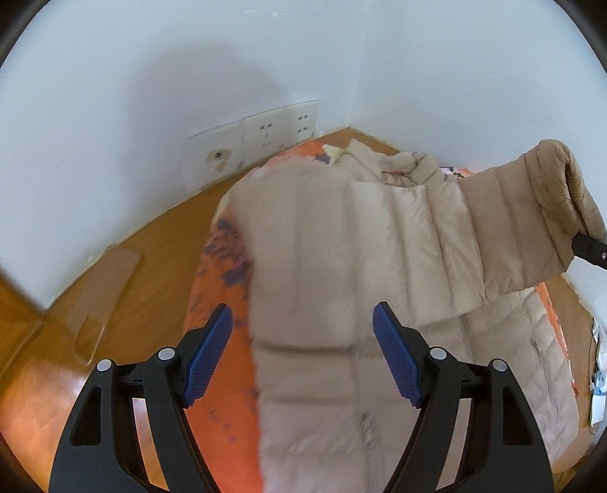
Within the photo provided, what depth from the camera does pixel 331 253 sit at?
22.5 cm

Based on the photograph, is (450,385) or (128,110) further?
(128,110)

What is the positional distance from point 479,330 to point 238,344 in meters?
0.256

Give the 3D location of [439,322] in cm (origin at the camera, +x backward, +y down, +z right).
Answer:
(-19.9, 7.3, 14.0)

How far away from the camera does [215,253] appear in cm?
25.9

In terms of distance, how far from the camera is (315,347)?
182 millimetres

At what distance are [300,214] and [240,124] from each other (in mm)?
191

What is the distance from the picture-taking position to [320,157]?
34.1 centimetres

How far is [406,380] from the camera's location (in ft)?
0.224

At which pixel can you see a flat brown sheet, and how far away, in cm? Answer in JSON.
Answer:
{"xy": [103, 300], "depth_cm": 21.5}

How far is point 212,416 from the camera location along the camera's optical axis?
151 mm

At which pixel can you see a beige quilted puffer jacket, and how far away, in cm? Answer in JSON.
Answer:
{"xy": [398, 247], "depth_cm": 22.6}

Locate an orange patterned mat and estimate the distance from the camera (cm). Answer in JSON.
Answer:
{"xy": [224, 436], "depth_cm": 14.2}

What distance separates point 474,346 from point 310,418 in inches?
7.09

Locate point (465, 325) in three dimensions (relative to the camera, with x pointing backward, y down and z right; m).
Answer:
(-0.196, 0.082, 0.177)

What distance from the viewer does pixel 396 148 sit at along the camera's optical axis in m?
0.501

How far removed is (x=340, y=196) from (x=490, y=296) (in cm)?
22.7

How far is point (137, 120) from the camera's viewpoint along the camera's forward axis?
199mm

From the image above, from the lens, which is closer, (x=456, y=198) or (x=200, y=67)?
(x=200, y=67)

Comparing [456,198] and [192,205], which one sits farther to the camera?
[192,205]
